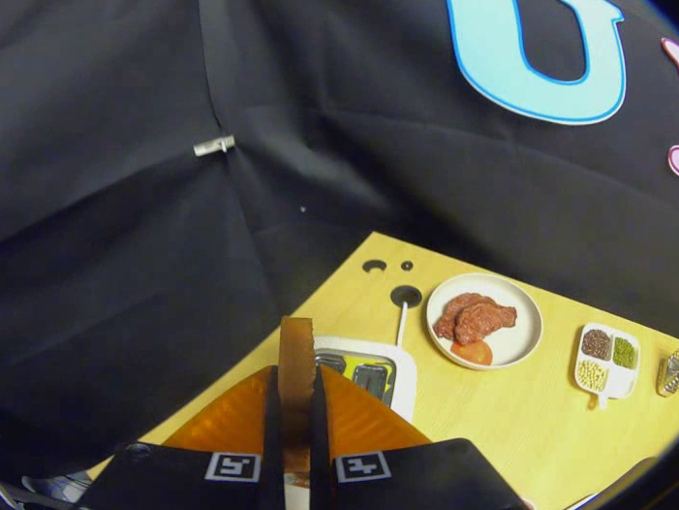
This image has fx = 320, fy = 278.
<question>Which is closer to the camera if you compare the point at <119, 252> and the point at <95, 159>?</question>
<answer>point at <95, 159></answer>
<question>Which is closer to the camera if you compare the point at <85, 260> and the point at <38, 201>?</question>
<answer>point at <38, 201></answer>
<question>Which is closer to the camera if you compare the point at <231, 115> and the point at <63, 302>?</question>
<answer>point at <63, 302></answer>
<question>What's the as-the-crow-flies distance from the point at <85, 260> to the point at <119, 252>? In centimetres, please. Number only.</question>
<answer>8.1</answer>
